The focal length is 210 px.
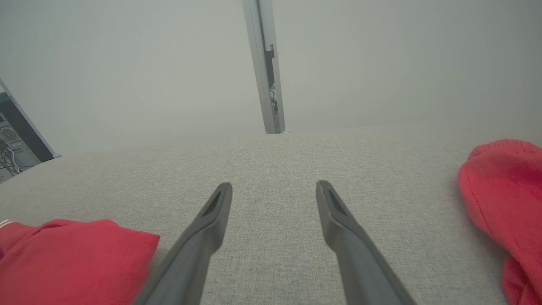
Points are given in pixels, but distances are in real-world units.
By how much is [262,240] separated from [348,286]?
0.421ft

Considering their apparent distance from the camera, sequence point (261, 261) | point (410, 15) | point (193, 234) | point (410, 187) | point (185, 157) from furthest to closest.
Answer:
1. point (410, 15)
2. point (185, 157)
3. point (410, 187)
4. point (261, 261)
5. point (193, 234)

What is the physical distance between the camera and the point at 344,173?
0.254 metres

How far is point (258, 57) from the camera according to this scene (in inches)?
23.65

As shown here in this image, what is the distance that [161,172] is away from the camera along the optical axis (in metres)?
0.324

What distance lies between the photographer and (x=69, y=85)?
2.317 feet

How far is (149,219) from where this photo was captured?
236 millimetres

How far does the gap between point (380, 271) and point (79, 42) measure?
944mm

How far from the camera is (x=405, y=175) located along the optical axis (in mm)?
240

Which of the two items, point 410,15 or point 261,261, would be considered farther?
point 410,15

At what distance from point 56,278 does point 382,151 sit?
14.03 inches

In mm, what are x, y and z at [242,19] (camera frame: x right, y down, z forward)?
(-76, -399, 551)

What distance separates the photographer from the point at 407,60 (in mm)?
550

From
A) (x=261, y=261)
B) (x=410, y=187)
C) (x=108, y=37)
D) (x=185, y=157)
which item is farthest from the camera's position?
(x=108, y=37)

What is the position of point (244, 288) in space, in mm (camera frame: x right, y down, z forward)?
(-20, 91, 157)

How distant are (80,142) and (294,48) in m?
0.917

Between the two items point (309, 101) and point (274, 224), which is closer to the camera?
point (274, 224)

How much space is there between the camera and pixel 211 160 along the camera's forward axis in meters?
0.333

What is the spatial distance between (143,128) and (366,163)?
31.06 inches

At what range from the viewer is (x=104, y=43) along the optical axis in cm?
61.9

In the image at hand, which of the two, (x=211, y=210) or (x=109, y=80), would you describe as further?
(x=109, y=80)

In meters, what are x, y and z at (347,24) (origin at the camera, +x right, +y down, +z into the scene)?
(0.196, -0.371, 0.526)

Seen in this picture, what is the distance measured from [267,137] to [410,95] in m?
0.487
